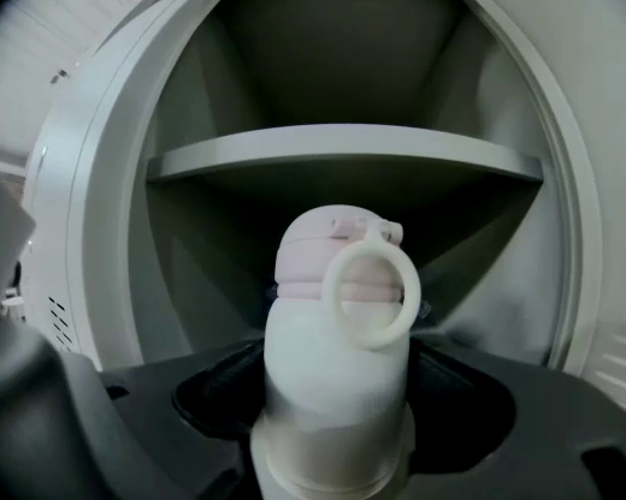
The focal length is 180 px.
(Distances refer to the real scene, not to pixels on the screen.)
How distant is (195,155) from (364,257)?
129mm

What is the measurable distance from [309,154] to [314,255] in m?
0.07

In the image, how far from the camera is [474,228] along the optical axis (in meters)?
0.17

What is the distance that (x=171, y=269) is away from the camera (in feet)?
0.48

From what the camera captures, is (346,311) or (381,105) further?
(381,105)

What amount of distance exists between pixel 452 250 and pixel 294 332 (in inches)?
10.54

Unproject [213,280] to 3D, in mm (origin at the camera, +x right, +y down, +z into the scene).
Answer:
(-120, 36, 206)

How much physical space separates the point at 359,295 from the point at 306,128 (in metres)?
0.10

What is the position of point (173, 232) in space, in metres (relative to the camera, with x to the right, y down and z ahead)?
(-0.129, -0.016, 0.149)

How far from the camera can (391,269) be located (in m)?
0.06

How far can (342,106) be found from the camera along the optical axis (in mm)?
328

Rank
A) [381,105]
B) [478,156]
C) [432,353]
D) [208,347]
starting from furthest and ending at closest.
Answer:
1. [381,105]
2. [208,347]
3. [478,156]
4. [432,353]

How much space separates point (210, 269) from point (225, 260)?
0.112ft

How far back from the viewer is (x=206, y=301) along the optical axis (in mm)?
190

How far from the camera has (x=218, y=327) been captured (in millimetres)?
206

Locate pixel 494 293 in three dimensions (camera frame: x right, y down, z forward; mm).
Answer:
(193, 48, 137)

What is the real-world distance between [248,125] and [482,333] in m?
0.45

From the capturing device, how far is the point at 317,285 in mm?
63

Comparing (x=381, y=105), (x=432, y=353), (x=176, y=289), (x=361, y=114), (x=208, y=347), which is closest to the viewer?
(x=432, y=353)

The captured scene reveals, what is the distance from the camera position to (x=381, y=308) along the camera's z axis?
6.3cm

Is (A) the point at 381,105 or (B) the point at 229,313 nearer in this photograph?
(B) the point at 229,313

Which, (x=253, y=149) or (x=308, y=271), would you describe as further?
(x=253, y=149)

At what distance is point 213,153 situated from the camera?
10.6 centimetres
